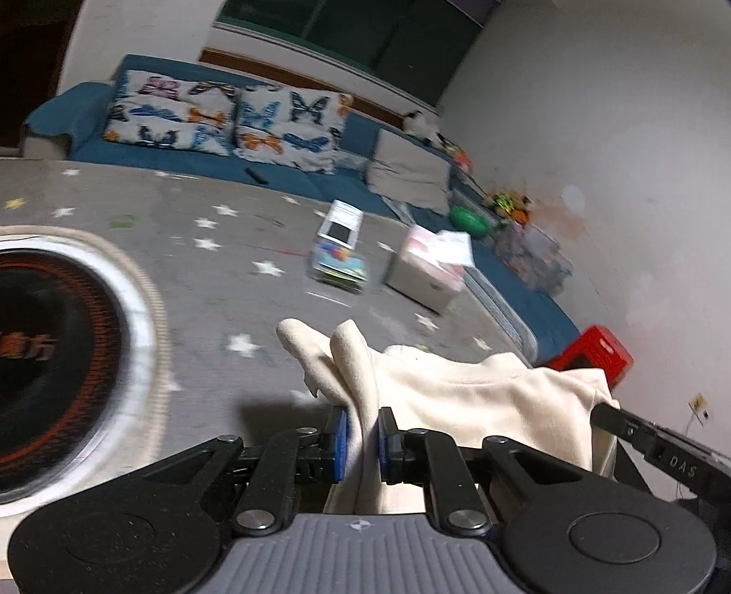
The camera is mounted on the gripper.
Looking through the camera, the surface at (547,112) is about two hundred thirteen centimetres away.
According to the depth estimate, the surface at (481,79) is two hundred sixty-two centimetres from the camera.
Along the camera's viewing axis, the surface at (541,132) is two hundred eighteen centimetres out.
